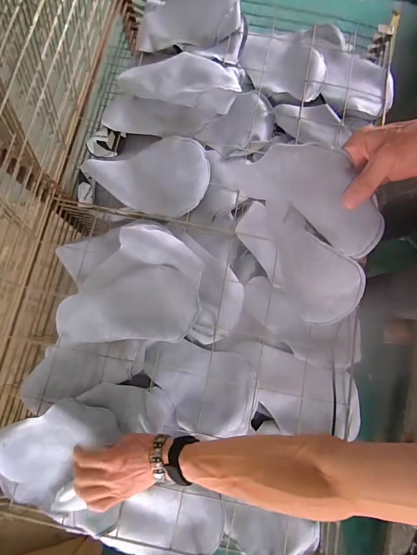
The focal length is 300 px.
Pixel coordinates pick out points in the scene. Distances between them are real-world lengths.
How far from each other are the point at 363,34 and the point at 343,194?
714mm

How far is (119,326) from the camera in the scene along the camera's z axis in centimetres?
58.8

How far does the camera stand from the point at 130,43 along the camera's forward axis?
0.889 meters

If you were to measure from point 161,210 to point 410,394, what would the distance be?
115.8 centimetres

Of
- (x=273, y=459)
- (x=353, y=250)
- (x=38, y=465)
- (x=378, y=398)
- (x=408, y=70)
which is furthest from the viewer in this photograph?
(x=408, y=70)

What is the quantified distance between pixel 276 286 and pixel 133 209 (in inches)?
13.76

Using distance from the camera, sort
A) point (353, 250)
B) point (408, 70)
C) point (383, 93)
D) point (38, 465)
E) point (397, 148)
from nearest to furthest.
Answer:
point (397, 148)
point (353, 250)
point (38, 465)
point (383, 93)
point (408, 70)

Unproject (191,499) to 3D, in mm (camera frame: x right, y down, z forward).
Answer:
(-30, 403, 544)

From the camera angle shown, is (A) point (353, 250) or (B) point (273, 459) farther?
(A) point (353, 250)

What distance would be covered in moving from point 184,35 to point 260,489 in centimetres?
92.5

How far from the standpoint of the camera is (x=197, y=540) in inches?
20.86

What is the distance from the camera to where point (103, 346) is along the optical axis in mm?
595

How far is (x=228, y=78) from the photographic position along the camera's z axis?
0.650 meters

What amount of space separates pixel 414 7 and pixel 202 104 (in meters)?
1.968

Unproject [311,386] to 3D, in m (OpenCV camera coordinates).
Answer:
(0.209, 0.220, 0.606)

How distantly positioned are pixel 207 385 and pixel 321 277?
316mm

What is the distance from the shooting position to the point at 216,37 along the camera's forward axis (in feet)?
2.341

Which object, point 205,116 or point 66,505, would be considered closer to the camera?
point 66,505

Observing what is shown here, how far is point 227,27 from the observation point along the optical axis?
0.716 meters

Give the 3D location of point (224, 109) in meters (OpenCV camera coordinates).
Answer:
(0.036, -0.365, 0.650)

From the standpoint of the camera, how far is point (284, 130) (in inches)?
28.17

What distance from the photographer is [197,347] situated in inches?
24.78

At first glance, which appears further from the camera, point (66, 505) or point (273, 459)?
point (66, 505)
